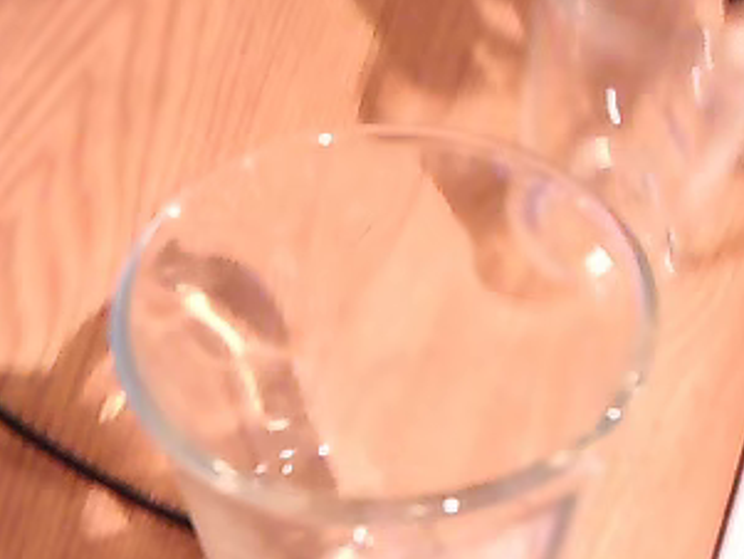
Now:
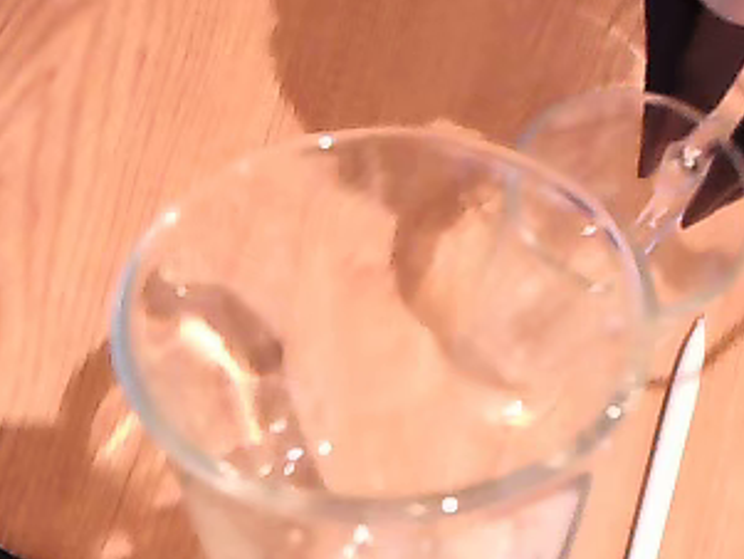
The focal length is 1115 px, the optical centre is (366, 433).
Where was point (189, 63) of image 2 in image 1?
out of view
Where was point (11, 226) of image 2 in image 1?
[103, 133]
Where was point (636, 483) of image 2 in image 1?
[742, 432]
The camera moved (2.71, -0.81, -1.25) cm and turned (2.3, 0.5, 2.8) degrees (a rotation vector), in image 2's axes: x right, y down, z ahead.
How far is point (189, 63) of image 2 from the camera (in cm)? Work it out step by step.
In image 1: out of view, so can't triangulate
Estimated depth ≈ 40.3 cm
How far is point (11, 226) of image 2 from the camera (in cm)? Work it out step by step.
In image 1: (103, 133)
Lens distortion: small
Corrected for the turn = (103, 133) rotated by (-2.3, -0.5, -2.8) degrees = (82, 193)
Disparity in x = 82 − 11 = 71 px
Pixels from centre = 82 − 366 = -284 px
Depth = (focal length × move right − pixels from centre × move ahead) / disparity = (1115 × 2.71 − (-284) × (-1.25)) / 71 = (3021.65 − 355) / 71 = 2666.65 / 71 = 37.6 cm
